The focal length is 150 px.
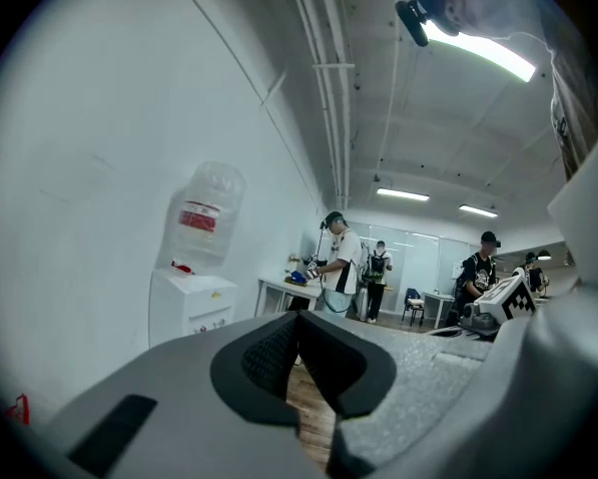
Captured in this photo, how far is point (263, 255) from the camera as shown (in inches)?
59.87

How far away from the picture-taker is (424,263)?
386.4 centimetres

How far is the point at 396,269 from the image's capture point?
4069 millimetres

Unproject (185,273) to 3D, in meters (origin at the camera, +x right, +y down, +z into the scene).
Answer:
(-0.464, 0.141, 0.533)

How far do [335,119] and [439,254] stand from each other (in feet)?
16.27

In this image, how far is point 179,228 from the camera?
1.721ft

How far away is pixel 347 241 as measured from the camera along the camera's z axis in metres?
1.52

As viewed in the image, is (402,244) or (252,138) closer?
(252,138)

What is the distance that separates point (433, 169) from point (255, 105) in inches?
185.42

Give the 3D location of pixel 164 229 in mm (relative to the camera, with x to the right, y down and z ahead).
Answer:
(-619, -39, 564)

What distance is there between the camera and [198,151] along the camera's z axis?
63.8 cm

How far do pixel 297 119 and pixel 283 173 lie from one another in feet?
2.69

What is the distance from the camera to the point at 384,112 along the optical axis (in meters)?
2.12

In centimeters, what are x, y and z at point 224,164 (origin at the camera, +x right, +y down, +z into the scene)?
(-31.7, -31.7, 56.6)

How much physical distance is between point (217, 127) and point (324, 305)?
5.546 feet

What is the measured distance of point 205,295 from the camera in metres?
0.52

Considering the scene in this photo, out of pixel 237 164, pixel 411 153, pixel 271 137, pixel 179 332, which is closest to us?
pixel 179 332

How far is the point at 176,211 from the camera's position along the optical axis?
60.7cm

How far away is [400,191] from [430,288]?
3.05 metres

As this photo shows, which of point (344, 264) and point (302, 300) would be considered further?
point (302, 300)

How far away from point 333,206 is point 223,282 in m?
4.44

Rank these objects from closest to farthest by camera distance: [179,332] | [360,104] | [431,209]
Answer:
[179,332] < [360,104] < [431,209]

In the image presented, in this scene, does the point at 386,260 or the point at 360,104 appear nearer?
the point at 360,104
